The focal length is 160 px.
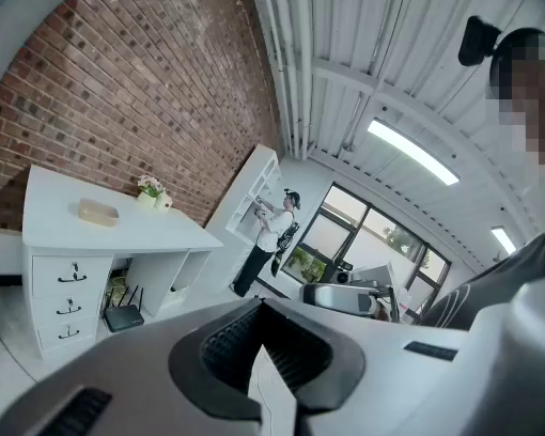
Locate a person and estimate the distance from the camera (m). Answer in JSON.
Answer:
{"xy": [271, 233], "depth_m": 1.957}

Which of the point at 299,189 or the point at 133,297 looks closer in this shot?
the point at 133,297

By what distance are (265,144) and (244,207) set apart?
1035 mm

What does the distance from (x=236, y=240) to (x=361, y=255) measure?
2602 mm

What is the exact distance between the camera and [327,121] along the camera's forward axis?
2.251 metres

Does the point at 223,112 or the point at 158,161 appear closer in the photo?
the point at 158,161

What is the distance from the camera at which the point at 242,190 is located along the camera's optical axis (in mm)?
1908

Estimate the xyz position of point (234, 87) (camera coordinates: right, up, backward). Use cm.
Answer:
(-32.3, 116.5, -117.8)

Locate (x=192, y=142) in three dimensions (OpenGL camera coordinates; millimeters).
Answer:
(-645, 621, -1163)

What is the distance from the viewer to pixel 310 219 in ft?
9.791

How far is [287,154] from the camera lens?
3186mm

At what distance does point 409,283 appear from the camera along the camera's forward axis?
284.2 cm

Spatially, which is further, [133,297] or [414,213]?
[414,213]

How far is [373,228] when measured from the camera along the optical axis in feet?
10.165

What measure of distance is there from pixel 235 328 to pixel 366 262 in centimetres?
364.4

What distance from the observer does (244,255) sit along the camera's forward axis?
1939 mm

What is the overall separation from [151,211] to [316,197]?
2.727 metres

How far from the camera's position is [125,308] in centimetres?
75.2
